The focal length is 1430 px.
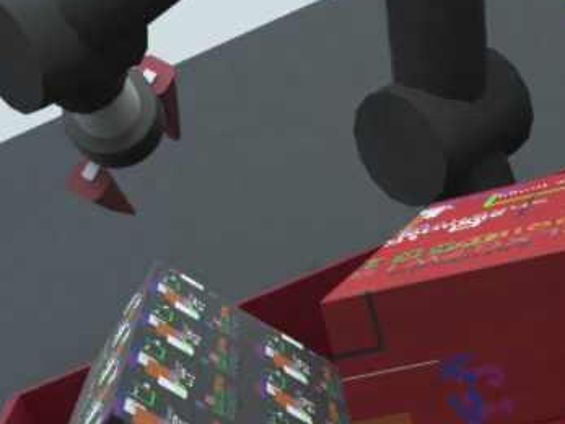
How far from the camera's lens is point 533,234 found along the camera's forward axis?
0.468m

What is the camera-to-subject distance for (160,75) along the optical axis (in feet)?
3.890

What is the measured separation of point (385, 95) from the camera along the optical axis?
93.8 centimetres

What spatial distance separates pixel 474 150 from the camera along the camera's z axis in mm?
939

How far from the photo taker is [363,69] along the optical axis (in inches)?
104.47
